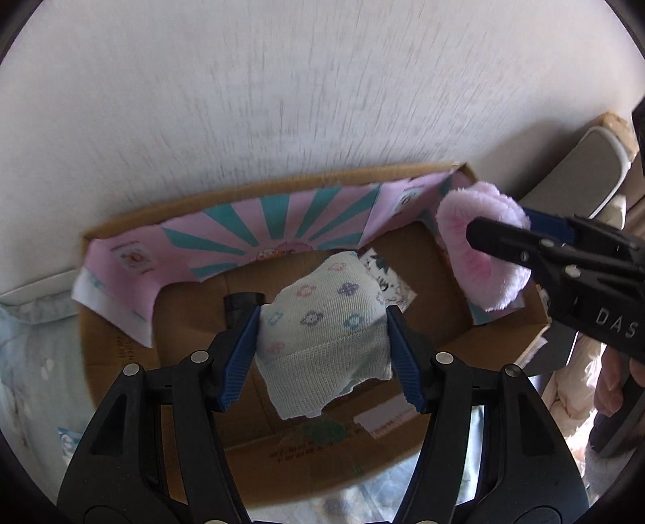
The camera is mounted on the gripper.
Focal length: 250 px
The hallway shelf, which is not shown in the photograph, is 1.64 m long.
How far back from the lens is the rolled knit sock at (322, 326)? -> 9.7 cm
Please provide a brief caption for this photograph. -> Gripper fingers at work over an open box
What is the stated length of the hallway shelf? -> The stated length of the hallway shelf is 1.64 m.
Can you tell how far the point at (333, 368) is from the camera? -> 9.6 cm
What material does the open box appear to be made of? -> The open box appears to be made of brown cardboard.
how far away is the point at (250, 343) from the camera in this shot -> 9.6 cm
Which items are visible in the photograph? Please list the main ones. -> Cardboard box, patterned knit item, fluffy pink item, printed paper, black grippers
